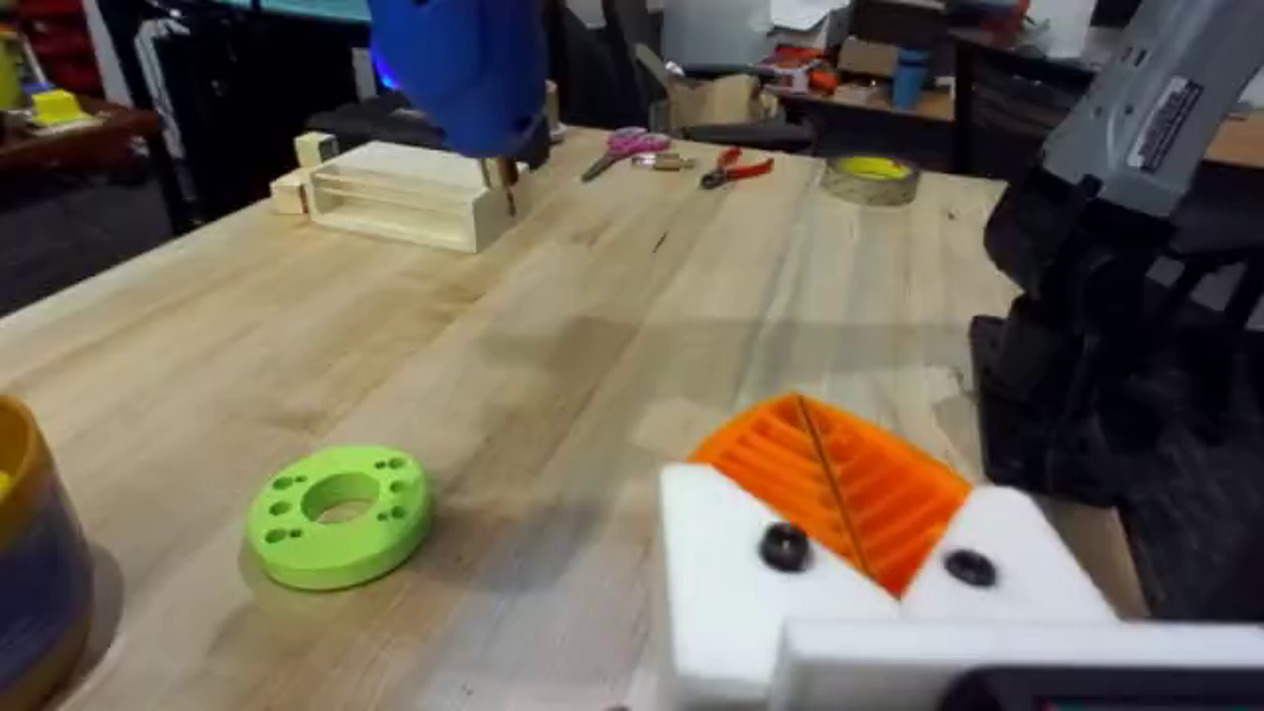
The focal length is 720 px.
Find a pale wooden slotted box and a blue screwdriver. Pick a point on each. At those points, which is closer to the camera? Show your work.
Pale wooden slotted box: at (397, 196), depth ≈ 67.7 cm
Blue screwdriver: at (465, 81), depth ≈ 19.5 cm
Depths: 19.5 < 67.7
Answer: blue screwdriver
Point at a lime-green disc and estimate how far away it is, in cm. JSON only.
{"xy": [340, 518], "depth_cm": 37.5}
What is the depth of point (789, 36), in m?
1.952
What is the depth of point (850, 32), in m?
2.034
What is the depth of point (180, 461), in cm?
41.4
